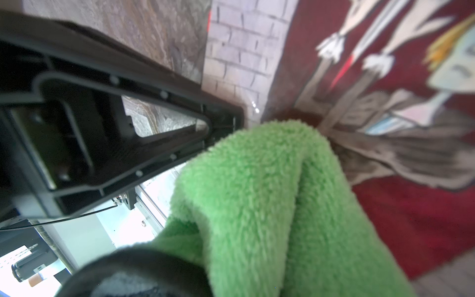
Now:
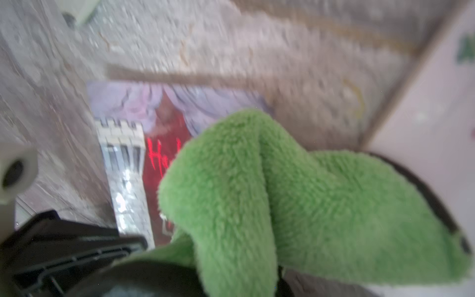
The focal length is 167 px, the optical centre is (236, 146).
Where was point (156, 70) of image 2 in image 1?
out of view
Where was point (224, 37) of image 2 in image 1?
out of view
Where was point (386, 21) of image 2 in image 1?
out of view
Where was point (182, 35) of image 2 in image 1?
out of view
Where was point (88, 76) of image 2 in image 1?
out of view
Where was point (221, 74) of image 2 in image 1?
out of view
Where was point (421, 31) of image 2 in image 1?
out of view
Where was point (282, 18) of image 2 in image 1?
out of view
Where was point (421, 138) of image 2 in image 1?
out of view
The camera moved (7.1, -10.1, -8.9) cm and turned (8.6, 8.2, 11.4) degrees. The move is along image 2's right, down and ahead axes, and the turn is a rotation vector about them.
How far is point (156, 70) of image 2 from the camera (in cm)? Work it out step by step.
Match in image 1: out of view, so can't triangulate
Depth: about 10.6 cm
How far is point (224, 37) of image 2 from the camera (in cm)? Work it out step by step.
Match in image 1: out of view, so can't triangulate
Depth: about 8.3 cm
